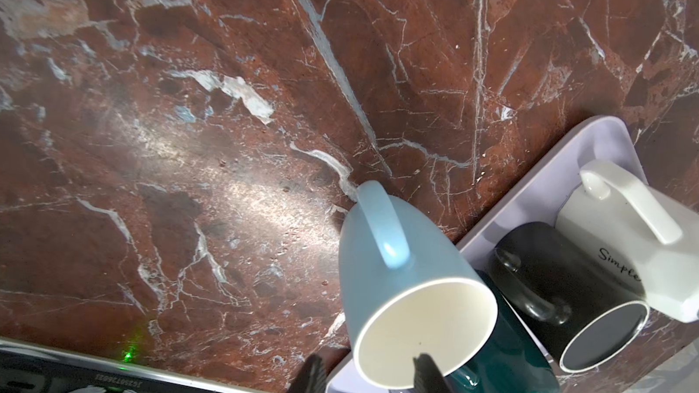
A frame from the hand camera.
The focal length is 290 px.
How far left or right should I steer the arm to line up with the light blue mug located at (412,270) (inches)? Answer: Right 0.9 in.
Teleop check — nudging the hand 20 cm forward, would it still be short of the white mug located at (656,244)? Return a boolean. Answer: False
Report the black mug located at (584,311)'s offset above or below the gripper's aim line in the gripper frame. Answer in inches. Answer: Down 2.9 in.
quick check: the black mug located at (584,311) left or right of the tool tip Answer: Right.
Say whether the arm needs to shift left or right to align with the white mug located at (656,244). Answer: Right.
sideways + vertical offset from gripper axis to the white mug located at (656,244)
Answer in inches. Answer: Right 8.6 in, down 1.4 in.
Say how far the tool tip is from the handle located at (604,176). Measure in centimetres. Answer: 24.4 cm.
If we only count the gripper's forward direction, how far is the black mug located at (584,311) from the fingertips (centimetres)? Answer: 9.6 cm.
